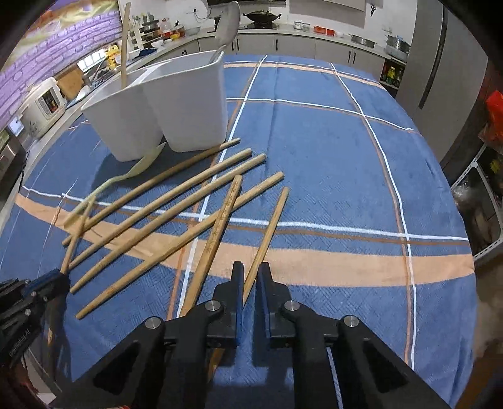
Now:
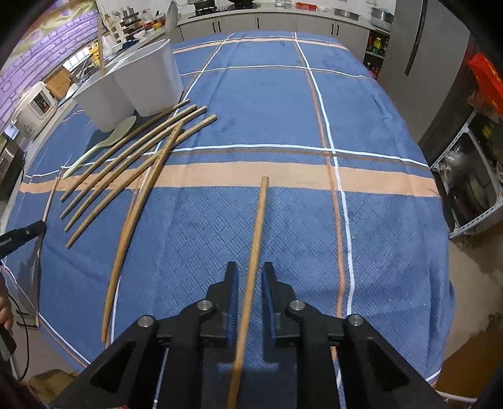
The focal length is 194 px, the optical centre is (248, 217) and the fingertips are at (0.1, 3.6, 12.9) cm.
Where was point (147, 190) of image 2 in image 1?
[202, 279]
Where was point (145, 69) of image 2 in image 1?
[190, 86]
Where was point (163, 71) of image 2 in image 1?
[215, 95]
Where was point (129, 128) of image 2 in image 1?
[152, 162]
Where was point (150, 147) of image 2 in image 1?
[190, 204]
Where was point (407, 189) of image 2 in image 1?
[456, 272]
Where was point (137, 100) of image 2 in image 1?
[171, 128]
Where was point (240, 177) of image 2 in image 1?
[325, 275]
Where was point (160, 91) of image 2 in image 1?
[207, 120]
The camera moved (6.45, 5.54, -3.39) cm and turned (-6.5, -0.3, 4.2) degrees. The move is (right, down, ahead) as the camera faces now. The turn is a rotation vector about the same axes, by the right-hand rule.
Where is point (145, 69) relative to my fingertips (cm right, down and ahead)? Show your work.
Match in image 1: (190, 86)
Lens distortion: too large to triangulate
Estimated depth ≈ 14.6 cm
Right of the camera ≈ -11.7 cm
Down from the camera ≈ -16.8 cm
From the fingertips = (right, down, depth) - fingertips = (-11.7, -16.8, 14.6) - (0.1, 3.6, 12.9) = (-11.8, -20.4, 1.7) cm
If I closed now, would that point be between the fingertips? no
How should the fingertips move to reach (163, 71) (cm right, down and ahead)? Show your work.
Match in image 1: (215, 95)
Lens distortion: too large to triangulate
Estimated depth ≈ 16.3 cm
Right of the camera ≈ -10.1 cm
Down from the camera ≈ -17.2 cm
From the fingertips = (right, down, depth) - fingertips = (-10.1, -17.2, 16.3) - (0.1, 3.6, 12.9) = (-10.2, -20.8, 3.4) cm
If I closed now, would that point be between the fingertips? no
